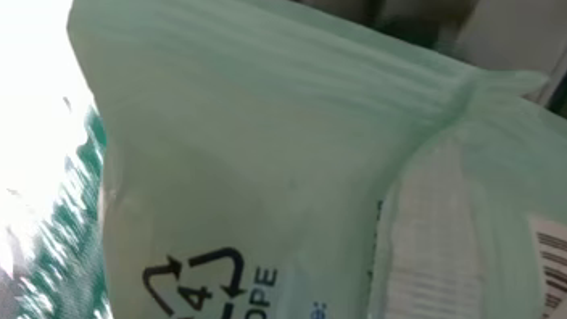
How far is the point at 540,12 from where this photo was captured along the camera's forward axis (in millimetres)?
90

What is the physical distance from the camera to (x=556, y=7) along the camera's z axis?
0.090 m

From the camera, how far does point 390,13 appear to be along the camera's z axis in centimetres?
9.2

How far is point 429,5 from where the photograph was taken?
0.299 feet
